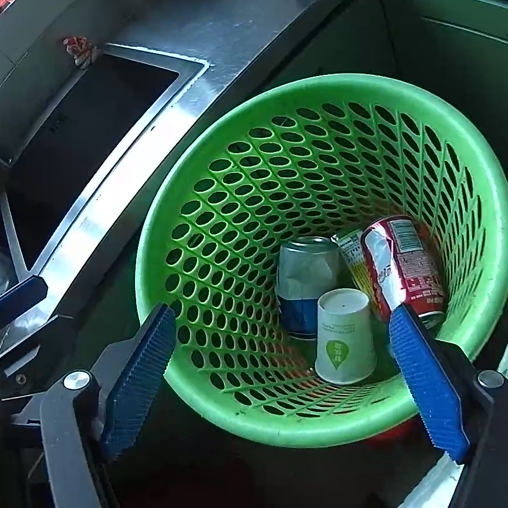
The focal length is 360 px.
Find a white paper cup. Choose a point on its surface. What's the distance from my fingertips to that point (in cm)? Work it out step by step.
Where the fingertips would meet: at (283, 315), depth ≈ 12.9 cm
White paper cup: at (344, 328), depth ≈ 33.7 cm
Ahead = object depth − fingertip depth = 33.7 − 12.9 = 20.8 cm
Right of the fingertips ≈ 6.2 cm
Down from the fingertips ≈ 7.4 cm
Distance = √(ahead² + right² + down²) = √(20.8² + 6.2² + 7.4²) = 22.9 cm
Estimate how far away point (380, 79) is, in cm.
25.7
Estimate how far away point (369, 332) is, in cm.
34.2
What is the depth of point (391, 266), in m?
0.32
